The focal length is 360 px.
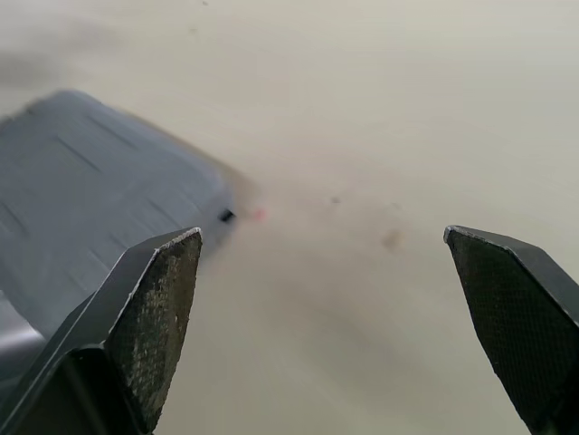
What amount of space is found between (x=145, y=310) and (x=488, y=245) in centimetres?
7.5

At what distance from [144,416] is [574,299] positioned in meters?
0.079

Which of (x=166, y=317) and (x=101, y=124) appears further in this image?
(x=101, y=124)

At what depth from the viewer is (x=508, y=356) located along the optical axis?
72 mm

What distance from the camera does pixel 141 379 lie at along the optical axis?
6.2 cm

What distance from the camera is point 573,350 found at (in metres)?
0.057

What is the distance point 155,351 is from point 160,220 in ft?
0.394

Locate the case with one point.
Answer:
[91,190]

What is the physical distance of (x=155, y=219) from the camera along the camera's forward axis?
0.178m

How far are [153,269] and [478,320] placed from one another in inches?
3.01

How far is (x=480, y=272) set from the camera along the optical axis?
84 millimetres

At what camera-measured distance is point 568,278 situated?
0.066 m

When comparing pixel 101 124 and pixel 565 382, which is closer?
pixel 565 382

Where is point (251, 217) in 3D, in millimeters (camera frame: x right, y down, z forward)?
(-24, -2, 219)

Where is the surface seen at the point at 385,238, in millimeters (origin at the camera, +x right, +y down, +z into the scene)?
(53, 10, 193)

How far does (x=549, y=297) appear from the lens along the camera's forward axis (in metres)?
0.061

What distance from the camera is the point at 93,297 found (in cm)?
6.0
